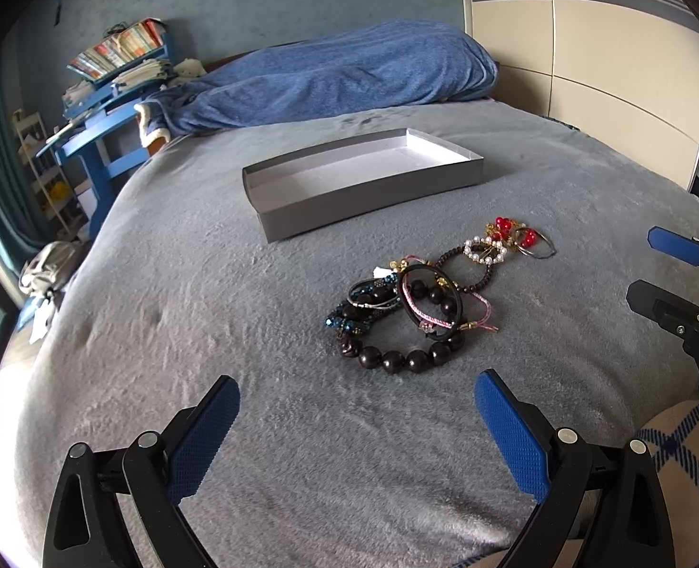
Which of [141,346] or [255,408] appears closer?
[255,408]

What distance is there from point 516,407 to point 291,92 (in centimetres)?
109.9

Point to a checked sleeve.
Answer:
(692, 466)

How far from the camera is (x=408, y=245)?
26.9cm

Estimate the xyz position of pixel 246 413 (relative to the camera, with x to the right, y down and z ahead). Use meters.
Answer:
(-0.064, 0.080, 0.161)

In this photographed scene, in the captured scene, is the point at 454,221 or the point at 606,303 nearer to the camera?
the point at 606,303

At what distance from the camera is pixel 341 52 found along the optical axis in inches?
36.56

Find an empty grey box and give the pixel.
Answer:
[358, 197]

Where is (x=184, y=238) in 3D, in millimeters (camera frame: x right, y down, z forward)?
(-214, -60, 337)

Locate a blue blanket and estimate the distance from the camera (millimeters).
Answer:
[339,80], 868 millimeters

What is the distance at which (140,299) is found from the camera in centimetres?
25.8

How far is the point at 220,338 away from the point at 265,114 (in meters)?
0.95

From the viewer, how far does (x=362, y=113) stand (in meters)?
0.86

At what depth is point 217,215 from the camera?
372 millimetres

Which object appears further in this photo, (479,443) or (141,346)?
(141,346)

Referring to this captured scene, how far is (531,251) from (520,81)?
5.790 feet

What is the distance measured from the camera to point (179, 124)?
2.640ft

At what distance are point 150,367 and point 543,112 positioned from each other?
6.258 feet

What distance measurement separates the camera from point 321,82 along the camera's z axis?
863mm

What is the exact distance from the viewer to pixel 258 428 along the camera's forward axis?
0.503ft

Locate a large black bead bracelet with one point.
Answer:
(401, 359)
